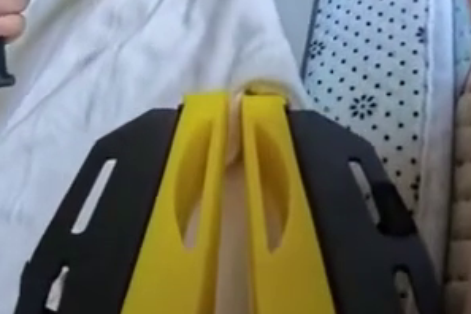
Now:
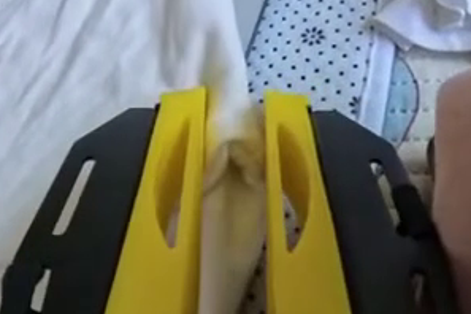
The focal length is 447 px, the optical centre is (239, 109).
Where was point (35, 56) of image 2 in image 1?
[127, 69]
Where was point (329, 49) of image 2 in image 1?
out of view
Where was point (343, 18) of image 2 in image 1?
out of view
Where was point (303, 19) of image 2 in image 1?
out of view
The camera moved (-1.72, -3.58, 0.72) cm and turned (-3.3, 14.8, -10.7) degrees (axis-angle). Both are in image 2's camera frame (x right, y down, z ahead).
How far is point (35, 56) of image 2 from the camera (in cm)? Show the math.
Match in image 1: (127, 69)
Lens distortion: too large to triangulate
Depth by eye ≈ 30.0 cm
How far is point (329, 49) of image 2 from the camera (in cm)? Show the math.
Match in image 1: out of view, so can't triangulate
Depth by eye ≈ 24.7 cm
